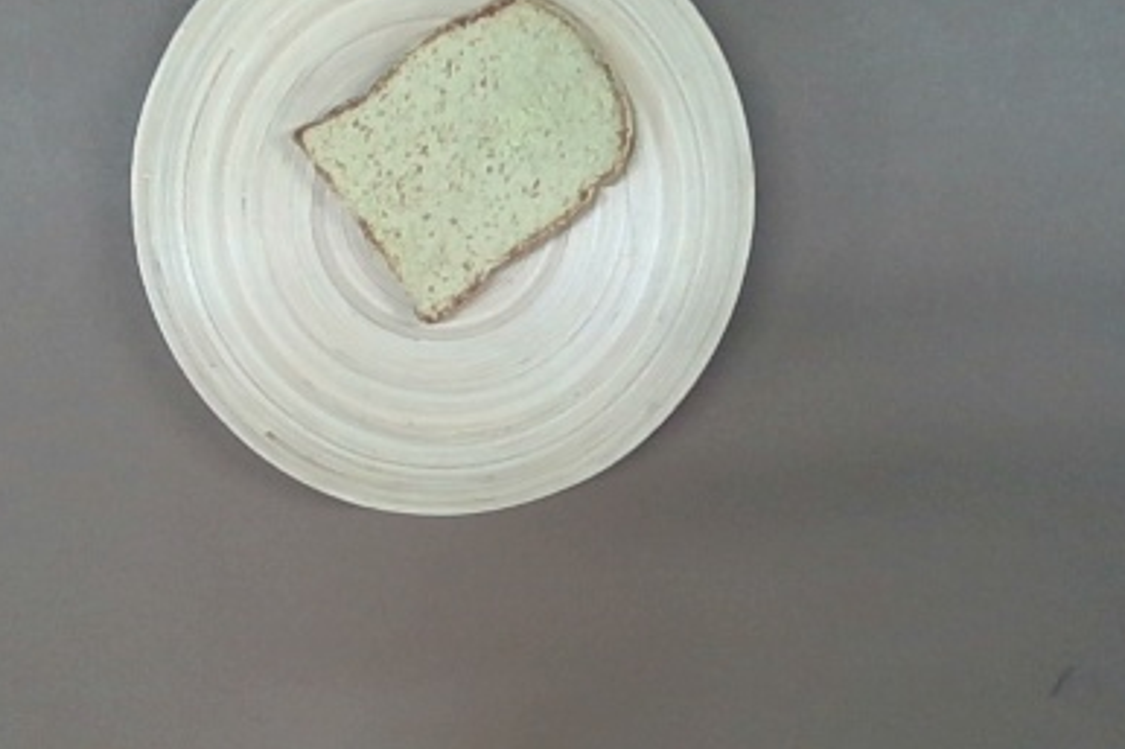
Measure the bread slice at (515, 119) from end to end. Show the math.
Physical size ≈ 13.8 cm
Edge pixels: (365, 229), (601, 57)
Size in the image = √((601 - 365)² + (229 - 57)²) = 292 px
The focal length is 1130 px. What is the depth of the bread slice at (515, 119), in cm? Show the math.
Distance = focal length × physical size / size in the image = 1130 × 13.8 / 292 = 53.4 cm
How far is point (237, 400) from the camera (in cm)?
57.5
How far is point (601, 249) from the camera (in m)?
0.563
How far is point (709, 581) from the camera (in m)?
0.626
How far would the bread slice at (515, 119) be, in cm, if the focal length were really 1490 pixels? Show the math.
Distance = focal length × physical size / size in the image = 1490 × 13.8 / 292 = 70.4 cm
